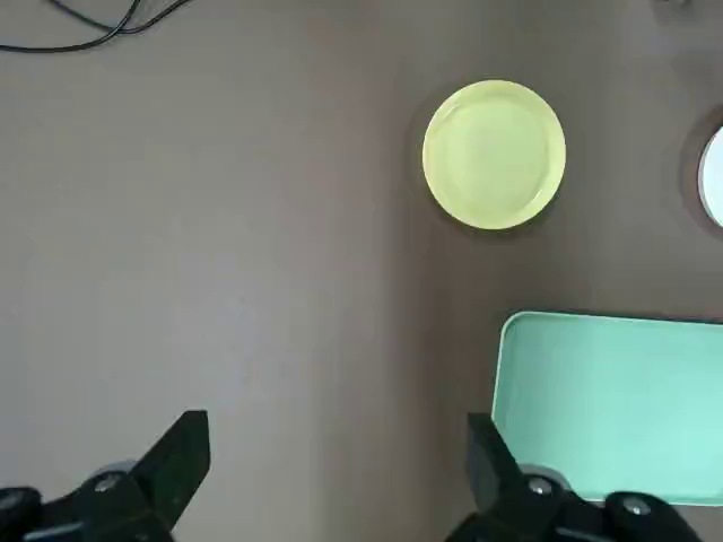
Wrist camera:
The yellow plate at (493, 151) would linger in the frame longest under a pan in which direction, left or right? Answer in JSON.
Answer:
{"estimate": "right"}
To slide the green tray at (608, 401) toward the centre of the photo, which side of it should you push on, left or right? Answer in JSON.
Answer:
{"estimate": "right"}
From which side should air be blown at the yellow plate at (493, 151) to move it away from the photo's middle, left or right? Answer in JSON.
Answer:
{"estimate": "left"}
If someone blew on the green tray at (608, 401) from the side facing away from the middle of the photo, which way would it drift in the image, left or right? Answer in JSON.
Answer:
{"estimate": "left"}
